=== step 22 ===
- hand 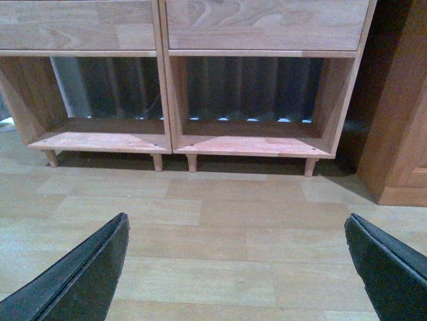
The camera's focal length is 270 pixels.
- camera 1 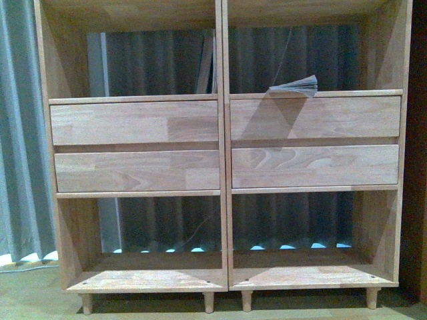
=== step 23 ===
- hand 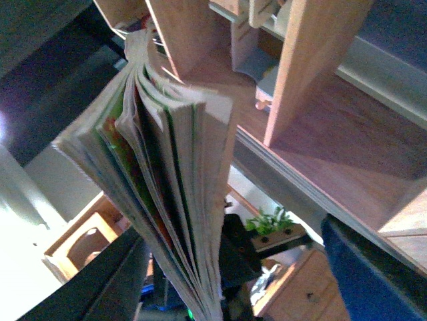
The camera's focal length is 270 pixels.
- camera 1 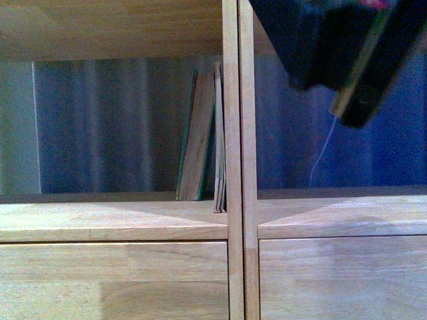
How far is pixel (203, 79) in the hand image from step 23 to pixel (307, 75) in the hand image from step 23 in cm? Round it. Around 33 centimetres, point to point.
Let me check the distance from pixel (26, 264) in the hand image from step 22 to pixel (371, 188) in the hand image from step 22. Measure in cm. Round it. Best guess: 111 centimetres.
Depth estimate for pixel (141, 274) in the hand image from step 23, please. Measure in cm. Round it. It's about 9 centimetres away.
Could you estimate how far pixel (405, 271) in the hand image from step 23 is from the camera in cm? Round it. Maybe 7 centimetres.
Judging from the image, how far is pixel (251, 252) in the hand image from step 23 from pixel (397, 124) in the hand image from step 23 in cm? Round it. Just about 69 centimetres.
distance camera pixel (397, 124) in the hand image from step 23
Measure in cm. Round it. Its depth is about 68 centimetres.
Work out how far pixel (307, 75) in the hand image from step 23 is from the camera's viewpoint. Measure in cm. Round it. 50 centimetres.
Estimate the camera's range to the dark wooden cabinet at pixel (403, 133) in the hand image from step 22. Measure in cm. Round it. Estimated at 77 centimetres.
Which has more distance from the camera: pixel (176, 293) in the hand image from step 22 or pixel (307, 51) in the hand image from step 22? Pixel (307, 51) in the hand image from step 22 is farther.
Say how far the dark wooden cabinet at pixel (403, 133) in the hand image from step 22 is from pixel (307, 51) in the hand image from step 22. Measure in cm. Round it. Close to 37 centimetres.
